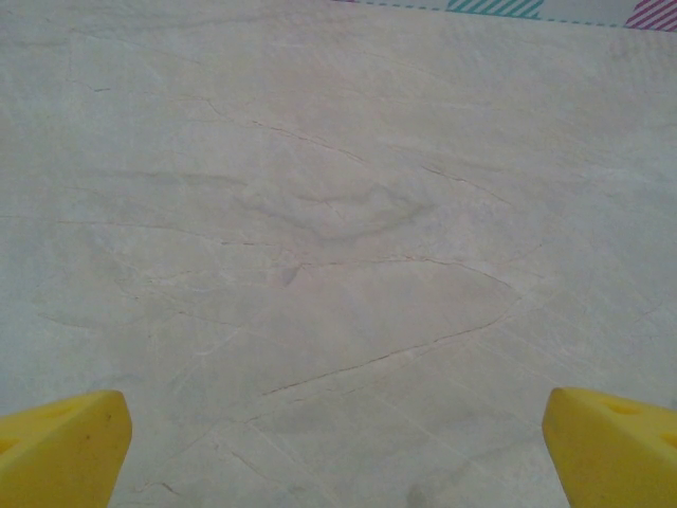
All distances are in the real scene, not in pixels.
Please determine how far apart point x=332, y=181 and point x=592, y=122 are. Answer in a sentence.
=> Point x=592, y=122 lies at a distance from point x=332, y=181 of about 18.9cm.
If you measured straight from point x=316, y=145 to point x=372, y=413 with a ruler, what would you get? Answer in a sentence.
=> A string stretched from point x=316, y=145 to point x=372, y=413 would measure 14.9cm.
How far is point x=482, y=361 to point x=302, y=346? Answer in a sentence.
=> As the crow flies, point x=482, y=361 to point x=302, y=346 is 7.2cm.
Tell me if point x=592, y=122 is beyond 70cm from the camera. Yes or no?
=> no
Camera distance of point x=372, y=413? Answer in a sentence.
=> Relative to the camera, point x=372, y=413 sits at a depth of 14.8cm.
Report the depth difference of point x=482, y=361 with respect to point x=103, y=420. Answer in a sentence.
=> The distance from the camera to point x=482, y=361 exceeds that to point x=103, y=420 by 8.0cm.
